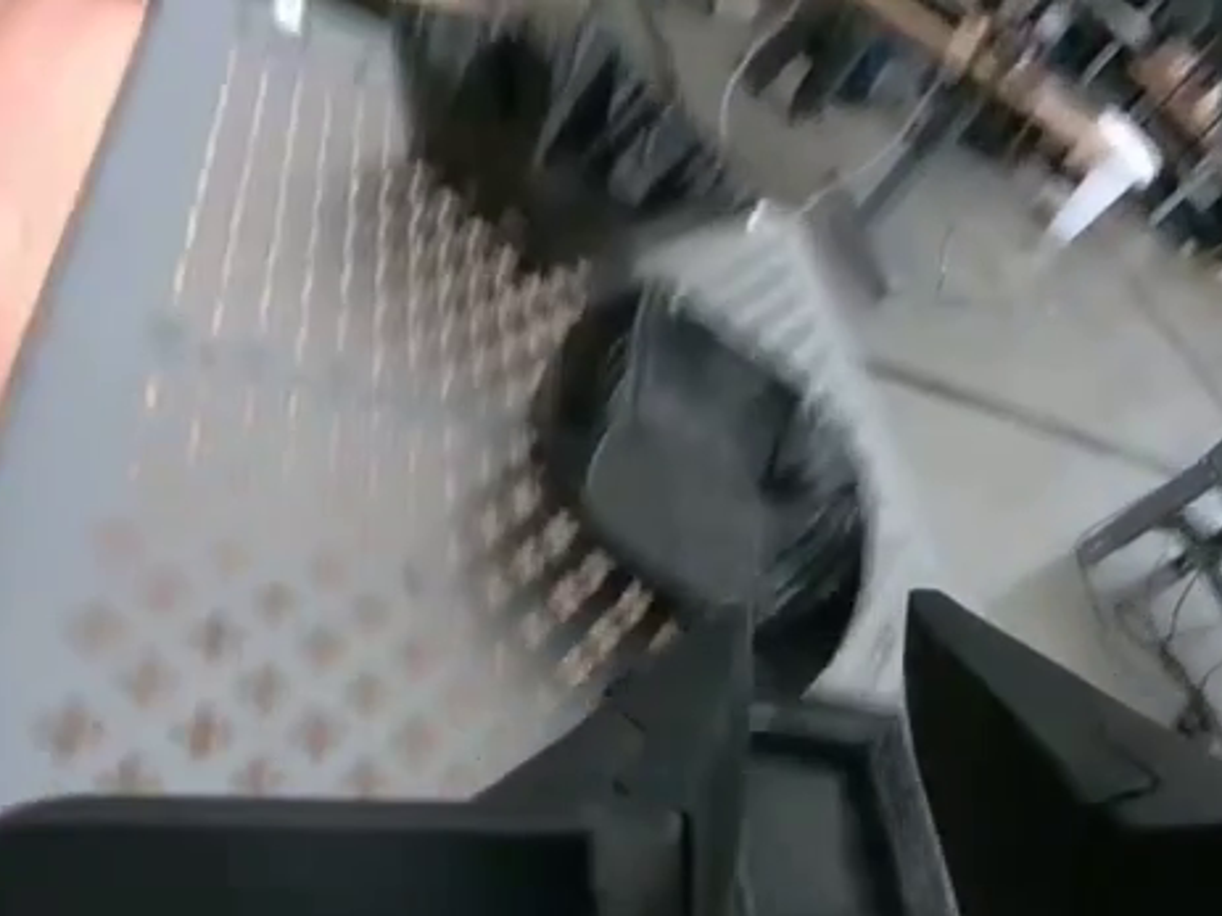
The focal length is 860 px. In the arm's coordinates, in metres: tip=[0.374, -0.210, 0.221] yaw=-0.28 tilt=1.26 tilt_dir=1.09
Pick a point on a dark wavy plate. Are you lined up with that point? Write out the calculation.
Dark wavy plate: pixel (692, 502)
Spot straight below the gripper: (568, 849)
Offset right in the picture ≈ 0.005 m
Offset up in the picture ≈ 0.069 m
Picture right, in the arm's axes = (cos(yaw), sin(yaw)) = (cos(-0.28), sin(-0.28)) = (0.961, -0.276)
Picture up, in the arm's axes = (-sin(yaw), cos(yaw)) = (0.276, 0.961)
Move = offset right × picture right + offset up × picture up = 0.005 × (0.961, -0.276) + 0.069 × (0.276, 0.961) = (0.024, 0.065) m
Goal = tip + move = (0.374, -0.210) + (0.024, 0.065) = (0.398, -0.145) m
Length of the move = √(0.024² + 0.065²) = 0.069 m
Lined up (within 0.02 m)? 0.069 ≥ 0.02, so no
